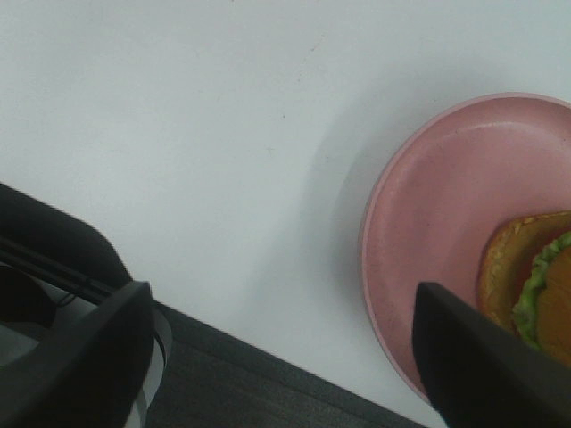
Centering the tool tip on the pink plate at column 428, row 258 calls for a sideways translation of 0.096 meters right.
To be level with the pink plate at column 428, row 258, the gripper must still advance 0.155 meters.
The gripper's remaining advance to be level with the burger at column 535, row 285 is 0.105 meters.
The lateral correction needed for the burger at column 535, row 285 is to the right.
